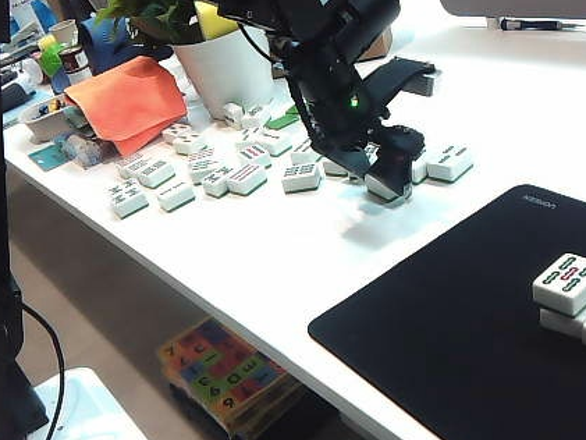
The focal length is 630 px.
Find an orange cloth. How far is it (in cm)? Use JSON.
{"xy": [128, 102], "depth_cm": 102.2}
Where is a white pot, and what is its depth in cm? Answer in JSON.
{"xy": [228, 73], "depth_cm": 99.1}
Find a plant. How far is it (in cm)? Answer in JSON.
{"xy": [160, 17], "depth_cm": 95.2}
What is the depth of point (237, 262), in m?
0.693
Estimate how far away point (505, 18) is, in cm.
102.9
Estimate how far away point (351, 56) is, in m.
0.584
